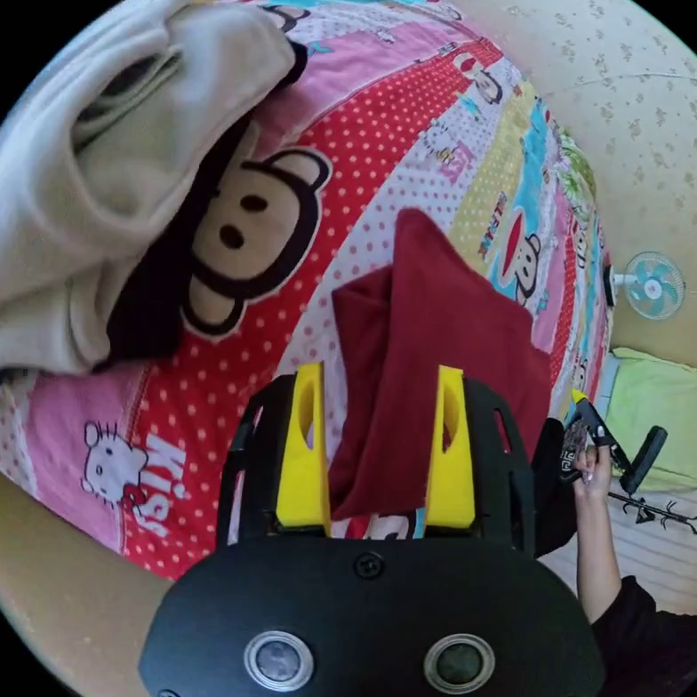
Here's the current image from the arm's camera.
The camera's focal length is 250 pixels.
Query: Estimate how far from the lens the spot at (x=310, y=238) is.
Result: About 21.5 cm
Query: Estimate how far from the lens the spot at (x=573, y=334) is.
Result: About 54.1 cm
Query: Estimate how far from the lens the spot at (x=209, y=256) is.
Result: About 18.4 cm
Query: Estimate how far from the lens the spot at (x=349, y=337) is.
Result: About 23.3 cm
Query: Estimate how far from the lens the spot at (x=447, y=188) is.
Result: About 28.5 cm
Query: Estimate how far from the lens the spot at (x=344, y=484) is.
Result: About 22.2 cm
